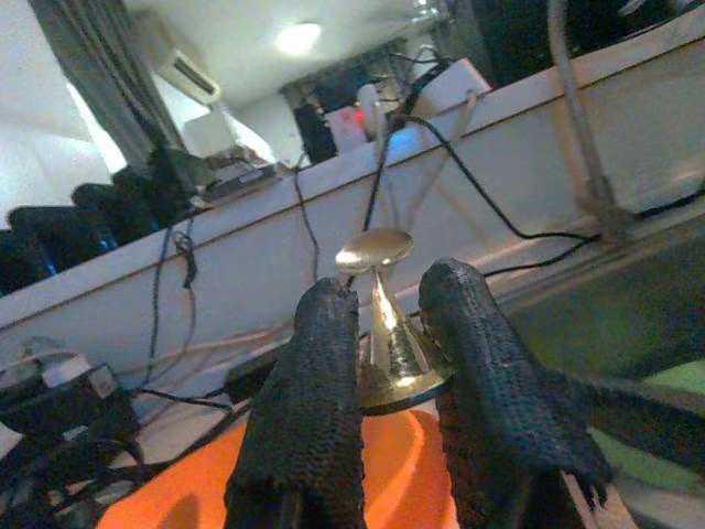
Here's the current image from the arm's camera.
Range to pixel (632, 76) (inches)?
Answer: About 22 in.
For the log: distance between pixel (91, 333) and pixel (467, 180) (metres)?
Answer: About 0.55 m.
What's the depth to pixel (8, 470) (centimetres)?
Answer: About 47 cm.
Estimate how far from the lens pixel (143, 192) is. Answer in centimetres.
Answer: About 63 cm.
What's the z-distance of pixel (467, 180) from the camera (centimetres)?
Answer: About 57 cm.
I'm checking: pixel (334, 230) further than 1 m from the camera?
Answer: No.
